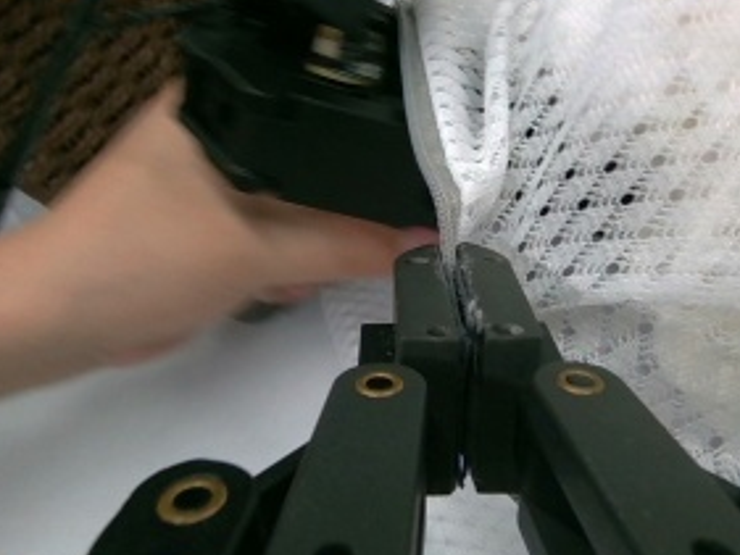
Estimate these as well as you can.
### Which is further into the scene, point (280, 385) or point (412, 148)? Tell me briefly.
Of point (280, 385) and point (412, 148), the one with the larger depth is point (280, 385).

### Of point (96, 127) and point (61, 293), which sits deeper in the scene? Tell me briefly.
Comparing point (61, 293) and point (96, 127), the more distant object is point (96, 127).

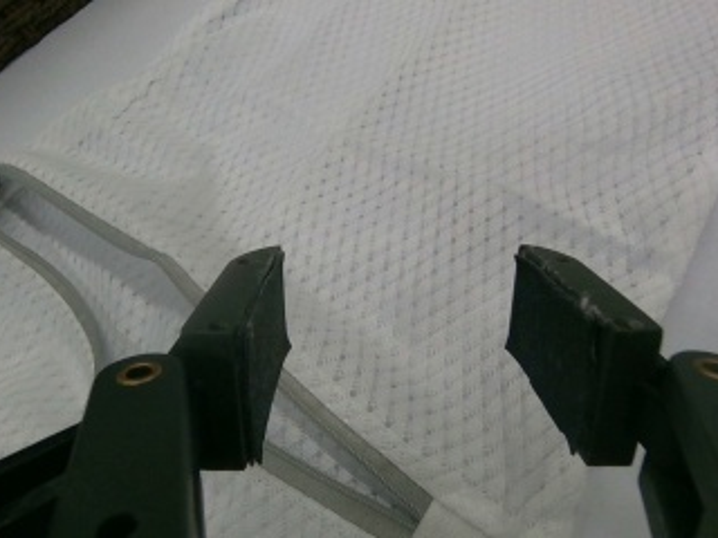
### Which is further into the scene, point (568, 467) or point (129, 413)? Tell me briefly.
Of point (568, 467) and point (129, 413), the one with the larger depth is point (568, 467).

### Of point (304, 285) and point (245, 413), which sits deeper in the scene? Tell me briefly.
Comparing point (245, 413) and point (304, 285), the more distant object is point (304, 285).

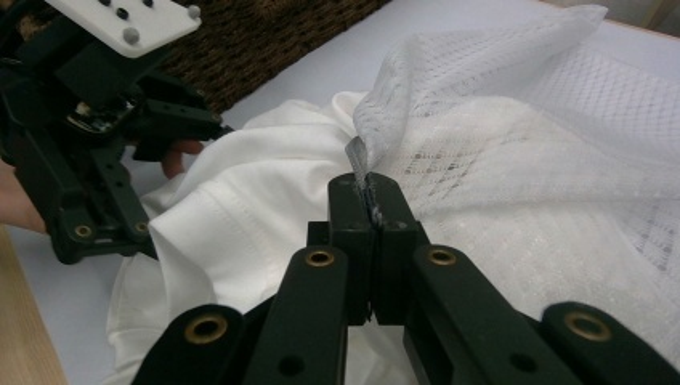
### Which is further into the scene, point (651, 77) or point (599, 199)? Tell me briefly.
Of point (651, 77) and point (599, 199), the one with the larger depth is point (651, 77).

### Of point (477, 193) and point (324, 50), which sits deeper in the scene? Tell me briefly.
Comparing point (324, 50) and point (477, 193), the more distant object is point (324, 50).

